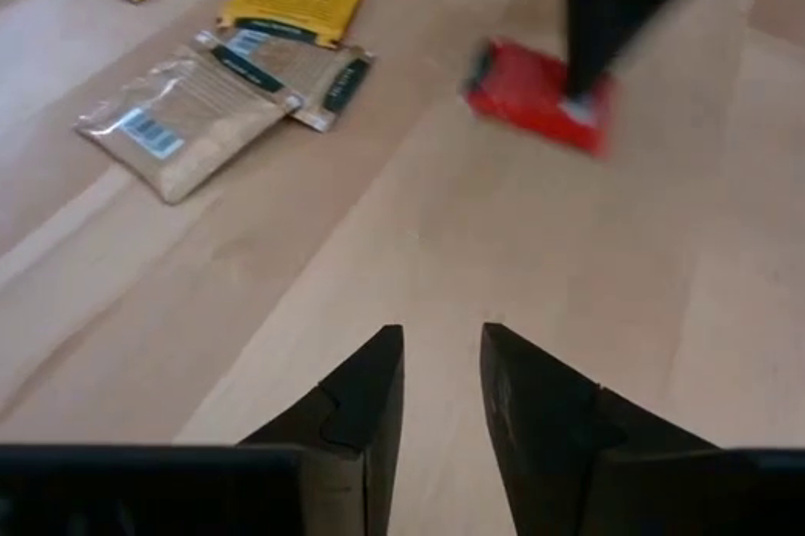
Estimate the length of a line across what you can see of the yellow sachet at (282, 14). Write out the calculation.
Actual span ≈ 6.9 cm
Endpoints: (221, 14), (354, 14)
Span in pixels = 354 - 221 = 133 px
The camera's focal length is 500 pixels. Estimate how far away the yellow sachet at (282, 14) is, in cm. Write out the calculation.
Distance = focal length * actual span / span in pixels = 500 * 6.9 / 133 = 25.9 cm
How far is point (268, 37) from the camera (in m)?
0.248
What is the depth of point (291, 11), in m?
0.260
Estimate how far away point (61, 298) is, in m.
0.172
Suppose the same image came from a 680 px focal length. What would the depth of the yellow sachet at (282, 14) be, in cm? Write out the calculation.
Distance = focal length * actual span / span in pixels = 680 * 6.9 / 133 = 35.3 cm
